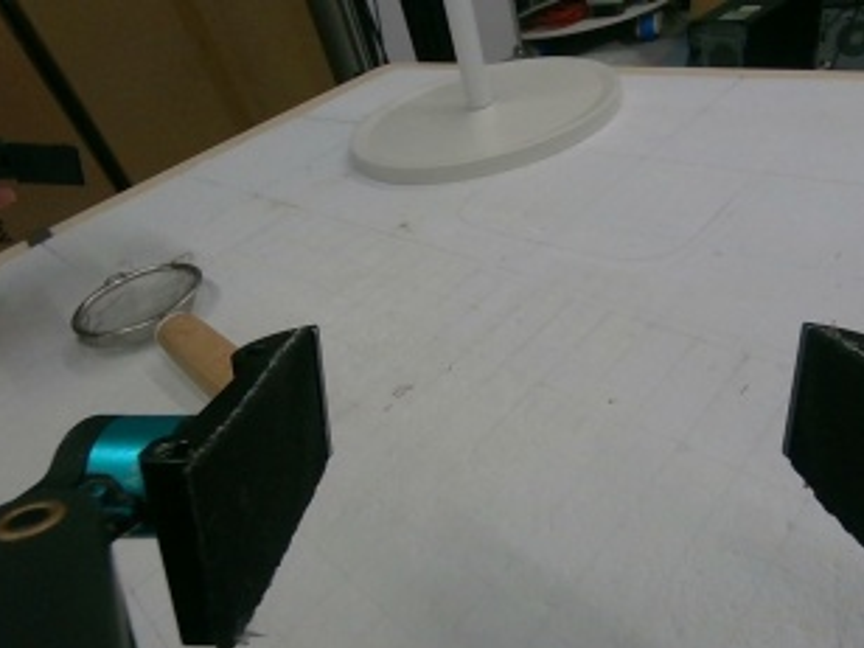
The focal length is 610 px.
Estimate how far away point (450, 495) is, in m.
0.20
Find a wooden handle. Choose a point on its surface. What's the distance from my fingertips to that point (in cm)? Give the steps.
Where the fingertips would meet: pixel (541, 371), depth ≈ 11.2 cm
Wooden handle: pixel (189, 340), depth ≈ 27.5 cm
Ahead = object depth - fingertip depth = 27.5 - 11.2 = 16.3 cm
Right of the fingertips ≈ -14.6 cm
Down from the fingertips ≈ -0.4 cm
Straight-line distance = sqrt(ahead^2 + right^2 + down^2) = sqrt(16.3^2 + (-14.6)^2 + (-0.4)^2) = 21.9 cm
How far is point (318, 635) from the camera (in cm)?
17.1
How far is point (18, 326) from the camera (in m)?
0.38
